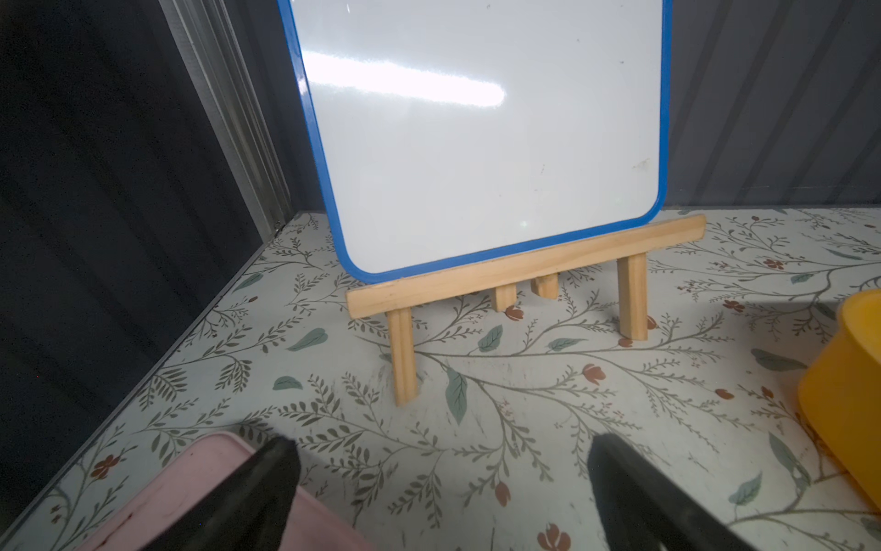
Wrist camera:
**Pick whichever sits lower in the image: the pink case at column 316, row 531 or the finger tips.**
The pink case at column 316, row 531

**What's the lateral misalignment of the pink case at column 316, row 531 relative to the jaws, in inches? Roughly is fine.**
Left 2 inches

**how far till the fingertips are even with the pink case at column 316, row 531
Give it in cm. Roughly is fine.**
1 centimeter

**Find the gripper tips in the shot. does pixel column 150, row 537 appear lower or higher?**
Lower

